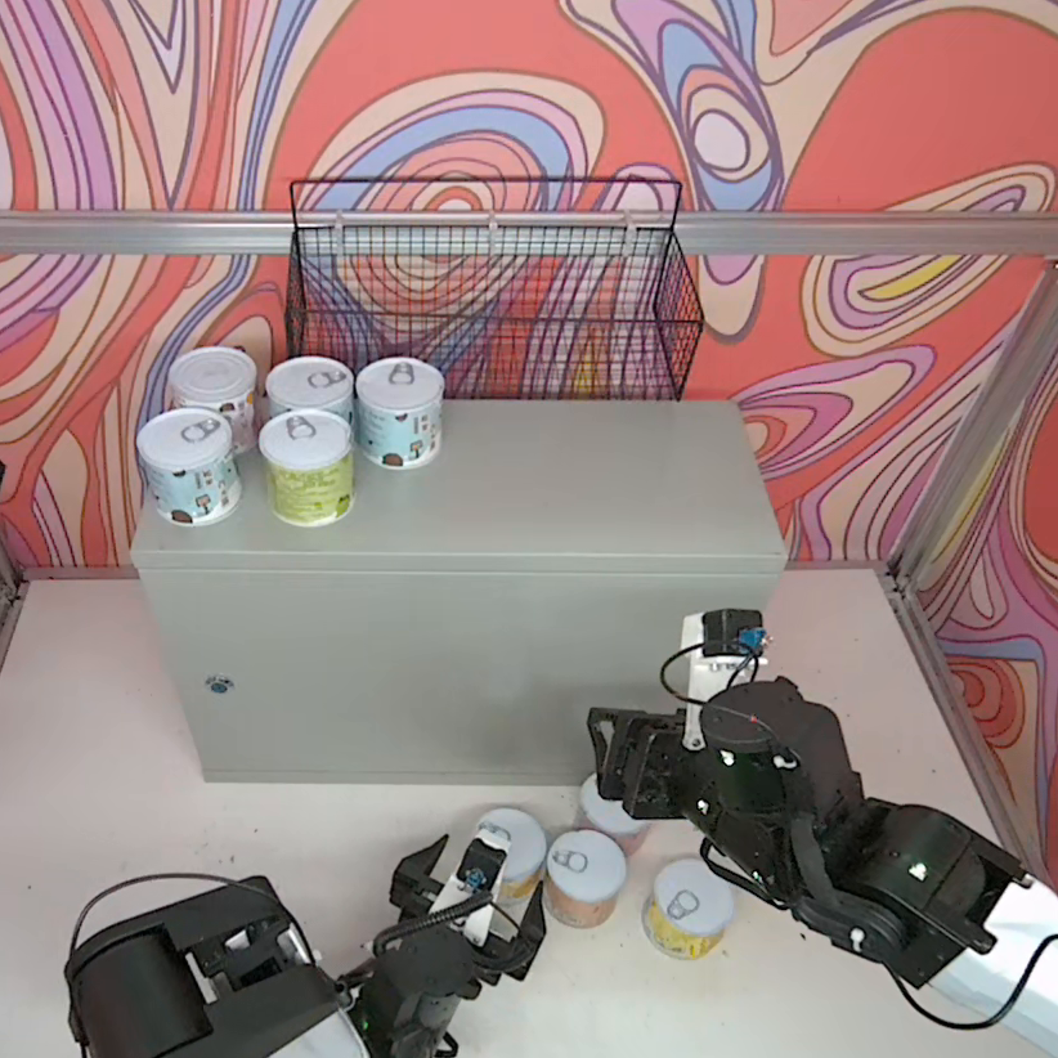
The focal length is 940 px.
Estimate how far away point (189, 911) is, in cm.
53.6
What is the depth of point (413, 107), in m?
0.864
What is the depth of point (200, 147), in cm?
88.5
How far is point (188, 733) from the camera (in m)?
0.959
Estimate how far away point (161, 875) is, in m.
0.518
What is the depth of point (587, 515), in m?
0.790
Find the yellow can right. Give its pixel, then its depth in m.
(687, 911), 0.879 m
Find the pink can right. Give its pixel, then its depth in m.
(599, 811), 0.950 m
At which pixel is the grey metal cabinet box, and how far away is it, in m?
(570, 529), 0.785 m
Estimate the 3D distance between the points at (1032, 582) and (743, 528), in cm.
47.3
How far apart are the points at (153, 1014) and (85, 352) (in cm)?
79.1
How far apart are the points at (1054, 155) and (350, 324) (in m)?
0.699
